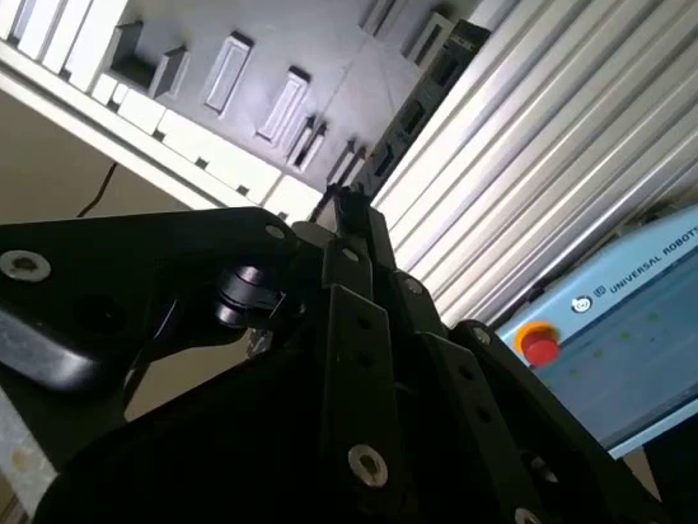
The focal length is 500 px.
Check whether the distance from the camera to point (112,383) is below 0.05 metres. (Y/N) N
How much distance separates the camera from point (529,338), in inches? 16.9 inches, roughly.
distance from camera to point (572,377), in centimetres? 47.0 centimetres, roughly.
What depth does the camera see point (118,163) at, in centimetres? I'd say 40.4 centimetres.
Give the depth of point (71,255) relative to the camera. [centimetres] Estimated at 7.6 centimetres.
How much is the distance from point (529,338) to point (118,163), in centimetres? Roughly 37.2 centimetres in a straight line.
